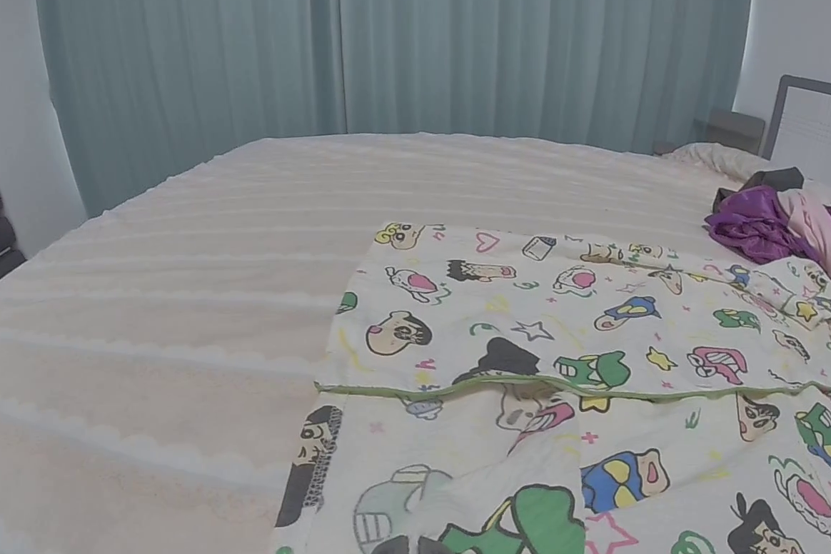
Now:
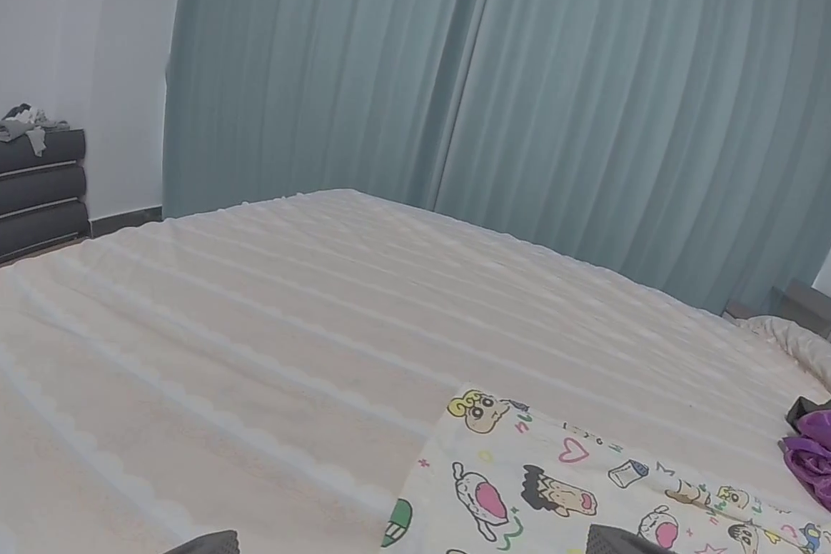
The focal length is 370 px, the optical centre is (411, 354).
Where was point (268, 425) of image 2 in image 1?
[236, 287]
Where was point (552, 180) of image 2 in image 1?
[451, 72]
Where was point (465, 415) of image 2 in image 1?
[390, 240]
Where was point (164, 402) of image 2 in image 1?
[151, 301]
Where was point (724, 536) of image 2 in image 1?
[644, 278]
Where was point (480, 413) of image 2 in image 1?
[402, 236]
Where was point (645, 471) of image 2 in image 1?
[553, 242]
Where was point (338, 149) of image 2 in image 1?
[239, 107]
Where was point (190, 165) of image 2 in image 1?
[103, 174]
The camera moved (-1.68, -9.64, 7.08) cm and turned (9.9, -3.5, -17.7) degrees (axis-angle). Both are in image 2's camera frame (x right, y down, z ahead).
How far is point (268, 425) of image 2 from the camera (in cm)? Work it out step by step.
Match in image 1: (236, 287)
Lens distortion: too large to triangulate
Estimated depth ≈ 24.8 cm
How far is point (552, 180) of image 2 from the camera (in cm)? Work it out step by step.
Match in image 1: (451, 72)
Lens distortion: too large to triangulate
Estimated depth ≈ 129.0 cm
